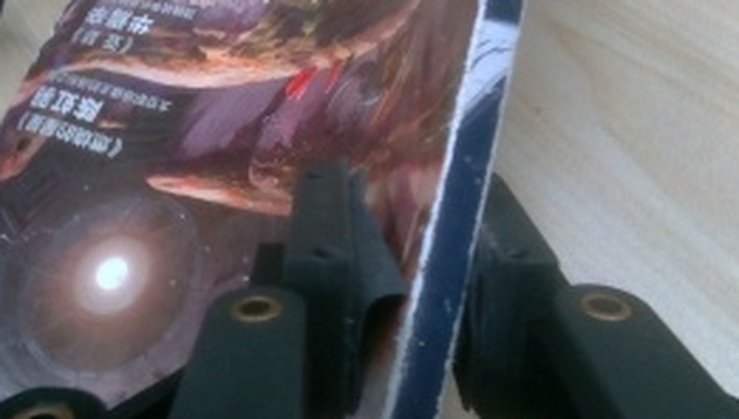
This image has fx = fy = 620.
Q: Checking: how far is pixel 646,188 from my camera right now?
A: I'd estimate 14.8 cm.
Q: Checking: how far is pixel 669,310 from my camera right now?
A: I'd estimate 13.7 cm.
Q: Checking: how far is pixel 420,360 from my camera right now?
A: I'd estimate 7.2 cm.
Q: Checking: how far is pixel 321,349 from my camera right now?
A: I'd estimate 7.6 cm.
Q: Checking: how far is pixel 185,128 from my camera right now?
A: I'd estimate 17.4 cm.
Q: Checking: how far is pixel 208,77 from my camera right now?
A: I'd estimate 18.0 cm.
